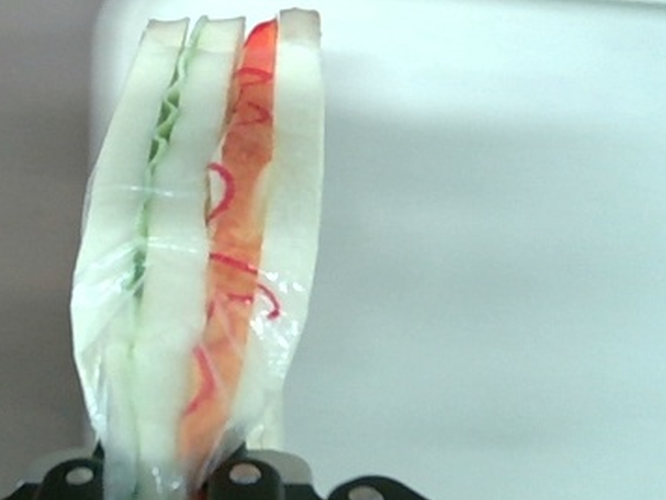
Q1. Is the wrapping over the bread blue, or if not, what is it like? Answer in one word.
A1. Clear

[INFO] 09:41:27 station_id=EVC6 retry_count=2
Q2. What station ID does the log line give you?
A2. Station ID EVC6

Q3. Camera-wise, pixel (519,340) or pixel (112,232), which is closer?
A3. Pixel (112,232).

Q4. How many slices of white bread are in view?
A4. There are three slices of white bread.

Q5. Figure out whether pixel (6,30) or pixel (568,370) is nearer the camera.
A5. Pixel (6,30).

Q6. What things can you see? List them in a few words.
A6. Wrapped sandwich, black gripper parts, white surface

Q7. Could you check if the sandwich located at (206,269) is closer to the camera than 30 cm?
A7. Yep.

